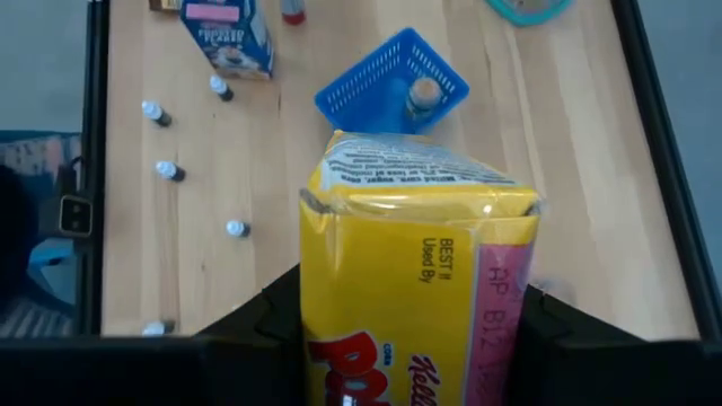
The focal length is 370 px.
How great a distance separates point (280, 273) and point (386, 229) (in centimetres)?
41.0

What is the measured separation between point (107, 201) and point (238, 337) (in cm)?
50.7

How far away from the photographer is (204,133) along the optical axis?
0.482 m

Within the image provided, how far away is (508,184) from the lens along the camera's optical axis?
0.212 feet

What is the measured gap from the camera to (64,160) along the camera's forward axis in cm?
51.4

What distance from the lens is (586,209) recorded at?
18.28 inches

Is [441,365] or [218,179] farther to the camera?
[218,179]

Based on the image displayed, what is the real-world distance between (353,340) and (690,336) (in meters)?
0.560

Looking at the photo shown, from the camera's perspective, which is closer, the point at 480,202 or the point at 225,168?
the point at 480,202

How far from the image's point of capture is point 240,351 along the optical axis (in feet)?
0.142

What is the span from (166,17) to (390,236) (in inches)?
23.38

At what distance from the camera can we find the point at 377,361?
65 mm

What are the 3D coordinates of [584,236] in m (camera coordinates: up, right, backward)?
(-0.043, 0.283, -0.458)

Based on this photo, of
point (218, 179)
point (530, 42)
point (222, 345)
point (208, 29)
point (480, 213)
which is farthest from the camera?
point (530, 42)

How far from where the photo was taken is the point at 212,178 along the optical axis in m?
0.471

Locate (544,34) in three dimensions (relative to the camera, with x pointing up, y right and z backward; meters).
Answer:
(0.235, 0.258, -0.510)

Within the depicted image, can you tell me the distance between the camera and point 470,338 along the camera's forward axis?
0.063 m

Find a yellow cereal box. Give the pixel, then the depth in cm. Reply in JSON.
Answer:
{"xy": [412, 259], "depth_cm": 6.1}
